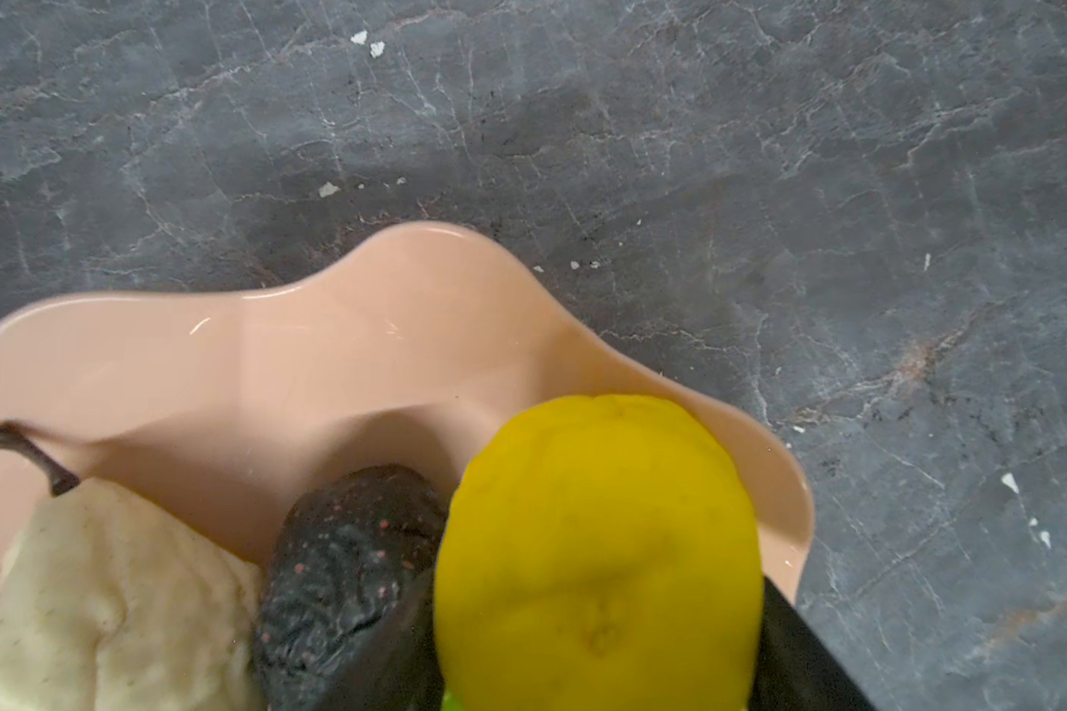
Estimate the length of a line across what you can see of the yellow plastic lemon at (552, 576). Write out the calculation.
Physical span ≈ 5.2 cm
Edge pixels: (437, 576), (761, 576)
Span in pixels = 761 − 437 = 324 px
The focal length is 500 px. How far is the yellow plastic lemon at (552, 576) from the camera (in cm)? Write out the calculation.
Distance = focal length × physical span / span in pixels = 500 × 5.2 / 324 = 8.0 cm
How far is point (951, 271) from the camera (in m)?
0.198
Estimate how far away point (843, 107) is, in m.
0.197
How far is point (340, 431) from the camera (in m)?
0.162
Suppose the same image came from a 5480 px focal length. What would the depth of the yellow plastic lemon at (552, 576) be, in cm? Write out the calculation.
Distance = focal length × physical span / span in pixels = 5480 × 5.2 / 324 = 88.0 cm
